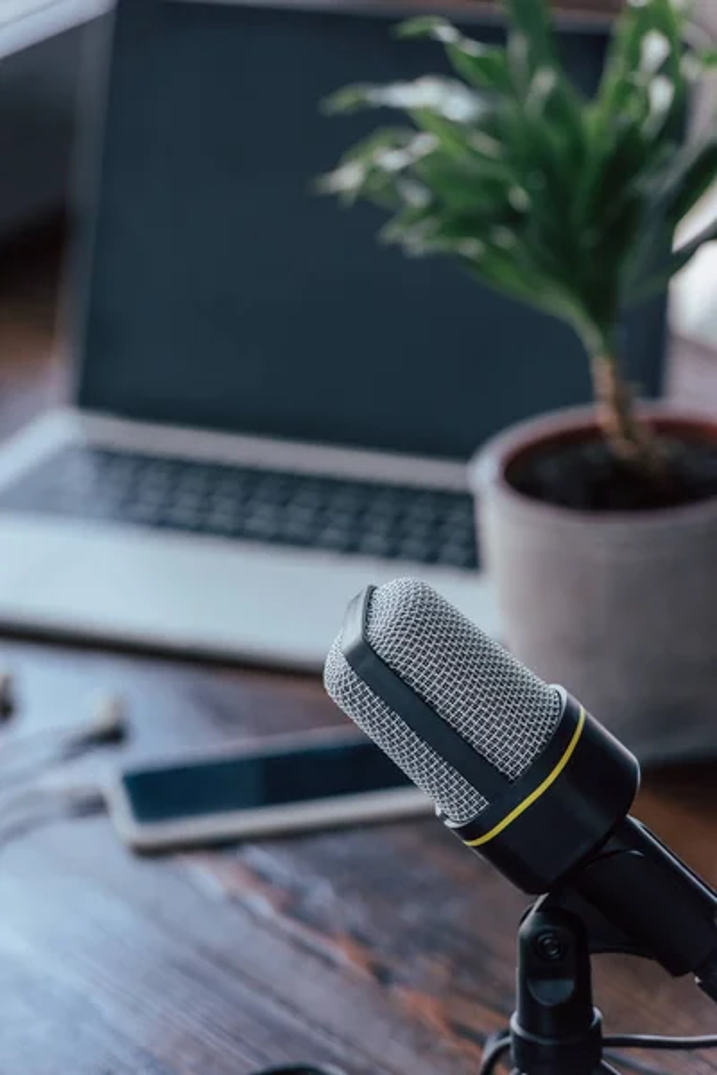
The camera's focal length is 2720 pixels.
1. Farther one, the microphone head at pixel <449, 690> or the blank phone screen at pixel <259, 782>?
blank phone screen
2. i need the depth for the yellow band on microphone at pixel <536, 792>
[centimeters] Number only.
82
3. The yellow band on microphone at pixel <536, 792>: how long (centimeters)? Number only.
5
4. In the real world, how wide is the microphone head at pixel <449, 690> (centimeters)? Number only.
5
